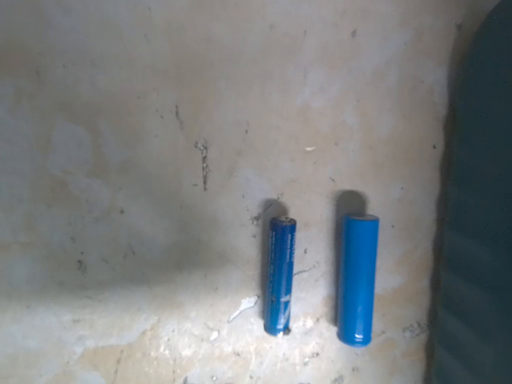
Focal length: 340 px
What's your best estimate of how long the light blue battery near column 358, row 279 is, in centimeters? 4.9
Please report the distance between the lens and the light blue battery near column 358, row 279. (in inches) 5.1
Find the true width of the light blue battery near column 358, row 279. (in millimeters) 14
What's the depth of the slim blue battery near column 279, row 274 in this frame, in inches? 5.0
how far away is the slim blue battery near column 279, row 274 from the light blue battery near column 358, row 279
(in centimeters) 3.0
